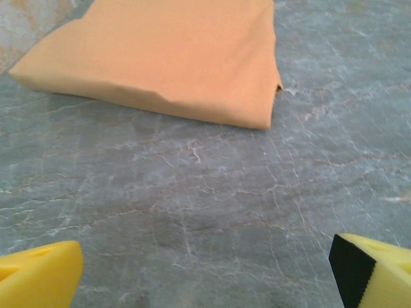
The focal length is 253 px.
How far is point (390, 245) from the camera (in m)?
0.08
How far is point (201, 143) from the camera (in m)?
0.20
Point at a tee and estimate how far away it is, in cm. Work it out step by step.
Position in the image: (173, 58)
Edges: (16, 64), (276, 64)
Size in the image = 276 - 16 = 260 px
True size ~ 21.0 cm
Depth = focal length * true size / size in the image = 253 * 21.0 / 260 = 20.4 cm
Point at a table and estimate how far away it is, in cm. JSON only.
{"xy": [212, 205], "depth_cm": 16.6}
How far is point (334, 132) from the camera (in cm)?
19.8
